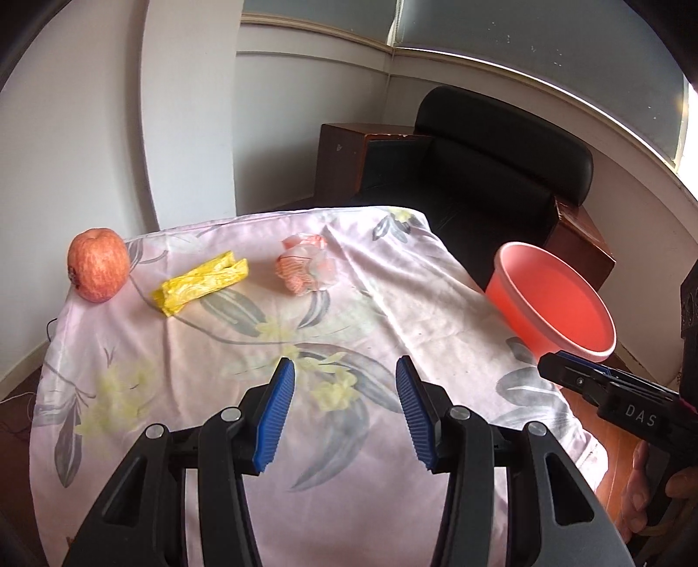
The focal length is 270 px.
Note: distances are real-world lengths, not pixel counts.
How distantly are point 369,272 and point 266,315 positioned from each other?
12.5cm

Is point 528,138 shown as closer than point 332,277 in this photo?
No

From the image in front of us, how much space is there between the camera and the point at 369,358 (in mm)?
222

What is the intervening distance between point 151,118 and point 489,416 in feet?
2.844

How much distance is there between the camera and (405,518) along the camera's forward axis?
12.7cm

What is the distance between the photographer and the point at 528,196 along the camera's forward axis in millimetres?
798

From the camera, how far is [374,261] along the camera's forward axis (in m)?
0.310

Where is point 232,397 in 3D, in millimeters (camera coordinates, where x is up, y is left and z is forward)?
(-75, 86, 177)

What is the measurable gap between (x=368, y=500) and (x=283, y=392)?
10.7 centimetres

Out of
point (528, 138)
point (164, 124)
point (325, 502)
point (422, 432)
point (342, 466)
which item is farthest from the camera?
point (528, 138)

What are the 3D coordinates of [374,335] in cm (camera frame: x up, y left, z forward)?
(-3.5, -2.4, 24.1)

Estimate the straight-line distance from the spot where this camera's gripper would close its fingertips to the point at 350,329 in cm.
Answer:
11.3

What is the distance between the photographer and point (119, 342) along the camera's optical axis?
182 mm

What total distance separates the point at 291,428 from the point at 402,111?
1617 millimetres

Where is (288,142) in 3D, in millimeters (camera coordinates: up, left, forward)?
(696, 268, 1052)

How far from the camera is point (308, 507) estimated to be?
0.129 metres

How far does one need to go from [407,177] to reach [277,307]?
90.6 centimetres

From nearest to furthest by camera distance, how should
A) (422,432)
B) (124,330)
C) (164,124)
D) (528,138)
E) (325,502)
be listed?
(422,432)
(325,502)
(124,330)
(164,124)
(528,138)

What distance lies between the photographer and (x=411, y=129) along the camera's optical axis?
3.192 feet

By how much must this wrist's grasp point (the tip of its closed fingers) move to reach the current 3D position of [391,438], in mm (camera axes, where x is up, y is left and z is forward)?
(-67, -32, 42)

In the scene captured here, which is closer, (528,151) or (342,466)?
(342,466)

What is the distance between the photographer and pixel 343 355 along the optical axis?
22.2 centimetres

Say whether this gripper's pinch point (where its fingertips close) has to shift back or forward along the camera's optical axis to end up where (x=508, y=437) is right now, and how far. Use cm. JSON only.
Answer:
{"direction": "back", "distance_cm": 6.2}

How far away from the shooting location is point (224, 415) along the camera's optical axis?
0.245 ft

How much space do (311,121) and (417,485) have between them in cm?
133.1

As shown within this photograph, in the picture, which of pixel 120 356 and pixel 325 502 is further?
pixel 120 356

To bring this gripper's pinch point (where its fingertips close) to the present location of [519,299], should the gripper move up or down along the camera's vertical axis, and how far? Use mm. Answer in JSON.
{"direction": "up", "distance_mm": 32}
